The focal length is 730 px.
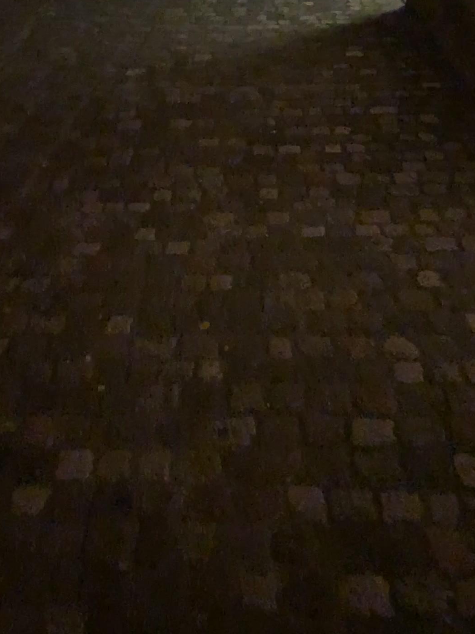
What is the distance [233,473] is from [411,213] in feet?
4.17

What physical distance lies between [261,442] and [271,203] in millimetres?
1156

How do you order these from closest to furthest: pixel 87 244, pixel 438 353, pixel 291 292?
pixel 438 353, pixel 291 292, pixel 87 244

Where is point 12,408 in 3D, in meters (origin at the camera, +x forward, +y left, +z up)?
(1.78, 0.56, -0.23)

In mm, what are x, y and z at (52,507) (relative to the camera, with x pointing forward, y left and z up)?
(1522, 390, -402)

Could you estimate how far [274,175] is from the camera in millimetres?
2758

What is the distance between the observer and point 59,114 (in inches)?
132

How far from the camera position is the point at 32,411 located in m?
1.77

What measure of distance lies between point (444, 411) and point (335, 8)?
3.82 meters

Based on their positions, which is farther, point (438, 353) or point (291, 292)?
point (291, 292)

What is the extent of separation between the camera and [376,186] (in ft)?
8.69

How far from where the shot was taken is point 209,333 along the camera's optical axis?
1.98 m

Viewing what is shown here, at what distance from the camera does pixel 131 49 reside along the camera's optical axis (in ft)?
13.7

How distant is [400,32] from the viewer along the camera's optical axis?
13.9 ft

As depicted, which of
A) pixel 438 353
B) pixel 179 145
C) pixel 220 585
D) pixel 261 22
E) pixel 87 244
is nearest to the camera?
pixel 220 585

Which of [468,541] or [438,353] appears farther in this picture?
[438,353]

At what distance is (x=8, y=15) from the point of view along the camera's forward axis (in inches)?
193

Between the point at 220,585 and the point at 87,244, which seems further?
the point at 87,244

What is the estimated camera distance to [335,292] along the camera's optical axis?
6.95 feet

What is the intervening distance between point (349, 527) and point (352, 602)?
0.56 feet

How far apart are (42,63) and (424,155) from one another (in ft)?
7.41

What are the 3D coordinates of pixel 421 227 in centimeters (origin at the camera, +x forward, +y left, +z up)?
(240, -60, 29)

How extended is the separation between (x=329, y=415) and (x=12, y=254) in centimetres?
124
